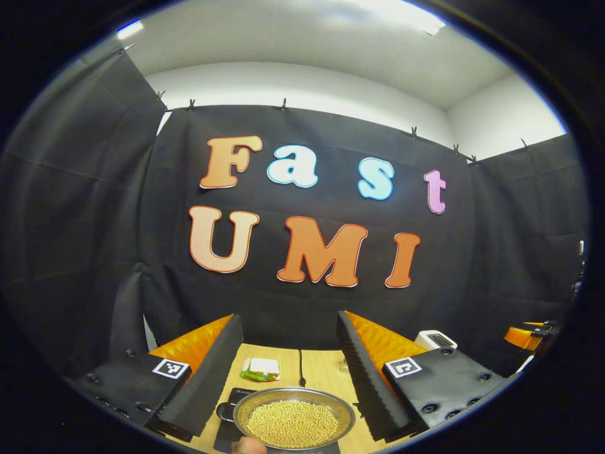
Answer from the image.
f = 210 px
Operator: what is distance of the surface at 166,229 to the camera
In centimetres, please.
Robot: 81.7
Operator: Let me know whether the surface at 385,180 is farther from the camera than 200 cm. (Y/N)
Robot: N
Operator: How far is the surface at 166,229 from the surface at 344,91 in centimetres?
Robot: 135.2
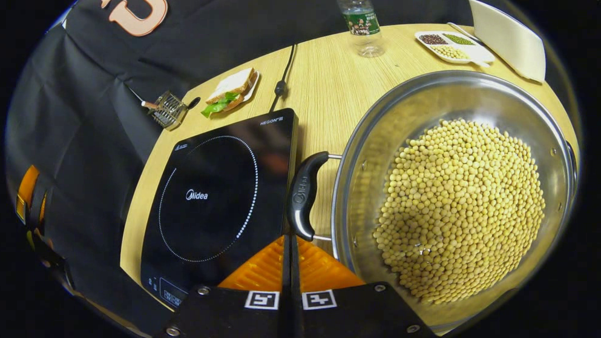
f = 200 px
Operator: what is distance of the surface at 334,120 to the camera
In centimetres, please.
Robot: 26.0
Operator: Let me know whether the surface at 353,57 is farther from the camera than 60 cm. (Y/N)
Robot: N
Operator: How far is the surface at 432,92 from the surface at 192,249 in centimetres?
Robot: 32.7
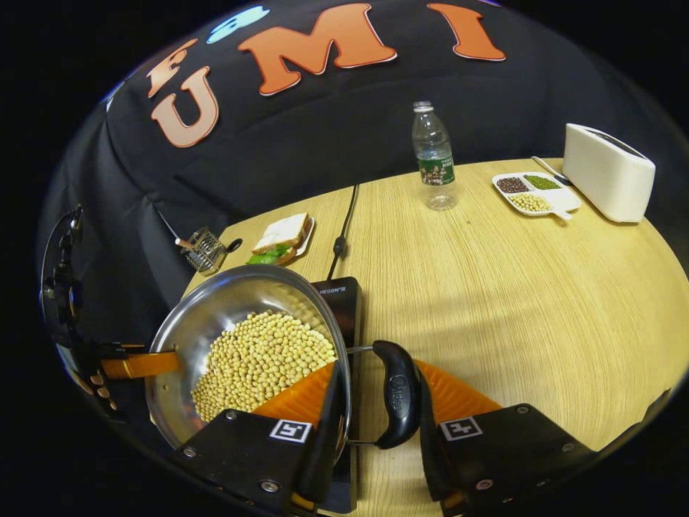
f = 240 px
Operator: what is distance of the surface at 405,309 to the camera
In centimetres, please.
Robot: 26.3
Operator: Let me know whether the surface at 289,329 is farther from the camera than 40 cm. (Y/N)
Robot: N
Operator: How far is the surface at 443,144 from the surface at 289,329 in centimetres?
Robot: 36.3
